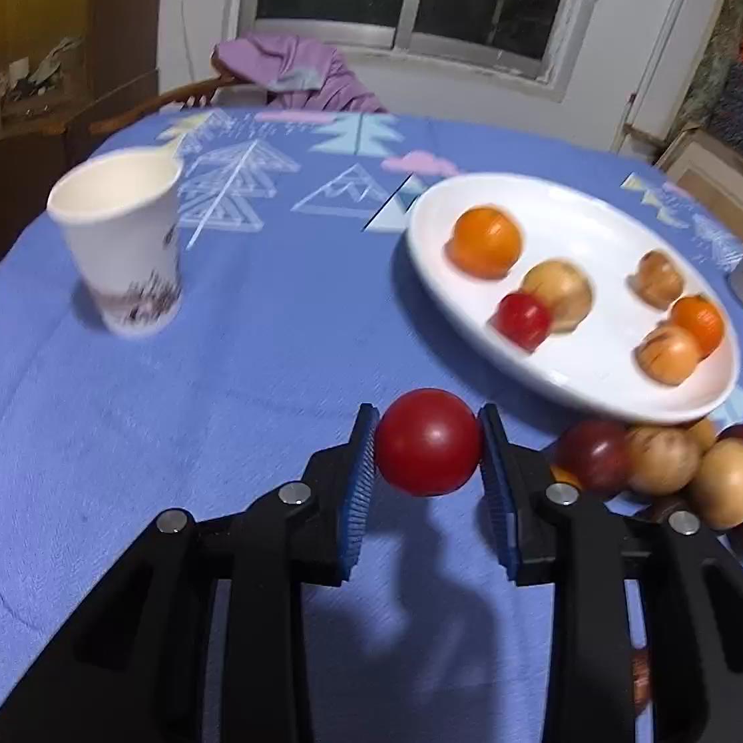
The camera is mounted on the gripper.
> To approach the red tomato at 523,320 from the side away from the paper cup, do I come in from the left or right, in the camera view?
Right.
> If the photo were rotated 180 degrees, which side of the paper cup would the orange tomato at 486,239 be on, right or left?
Left.
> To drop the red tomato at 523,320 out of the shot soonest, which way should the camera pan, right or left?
Left.
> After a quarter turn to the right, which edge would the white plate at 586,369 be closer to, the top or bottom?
Bottom.
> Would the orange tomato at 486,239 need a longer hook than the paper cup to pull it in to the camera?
Yes.
